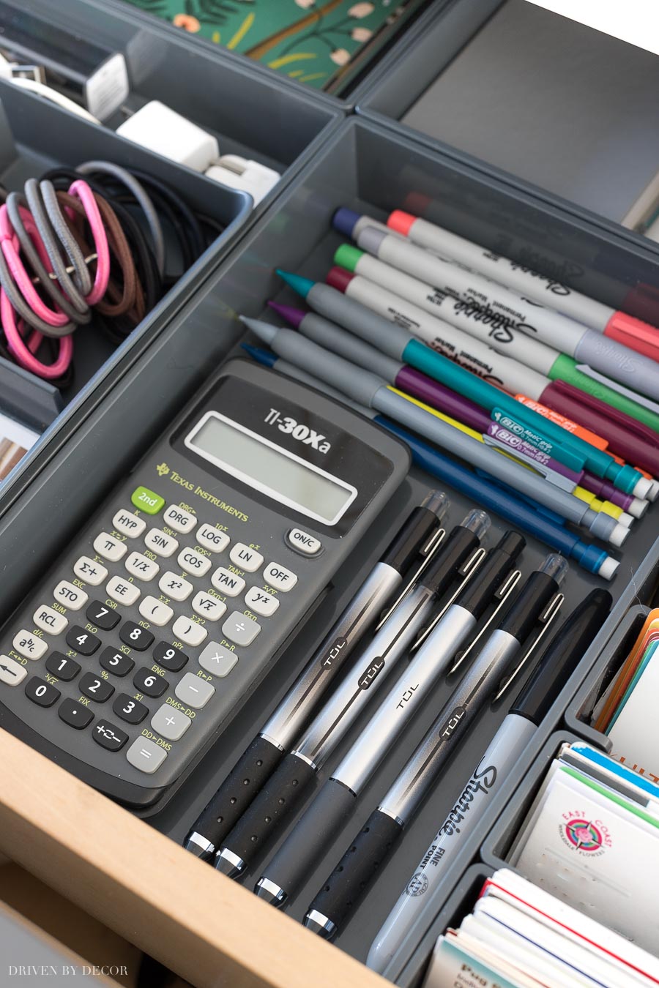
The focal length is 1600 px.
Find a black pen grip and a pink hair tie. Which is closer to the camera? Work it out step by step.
Black pen grip: at (358, 869), depth ≈ 48.1 cm
Pink hair tie: at (98, 239), depth ≈ 54.2 cm
Compare the depths: 48.1 < 54.2
Closer: black pen grip
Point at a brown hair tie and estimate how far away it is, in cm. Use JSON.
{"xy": [119, 252], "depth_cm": 55.1}
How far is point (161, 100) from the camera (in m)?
0.63
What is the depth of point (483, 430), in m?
0.55
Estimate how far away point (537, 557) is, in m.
0.54
